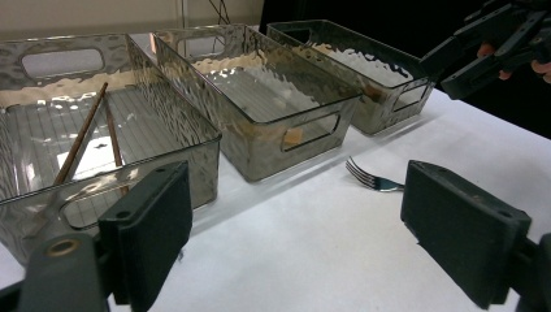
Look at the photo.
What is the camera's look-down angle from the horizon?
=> 39 degrees
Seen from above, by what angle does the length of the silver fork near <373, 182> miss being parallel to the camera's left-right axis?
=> 38 degrees
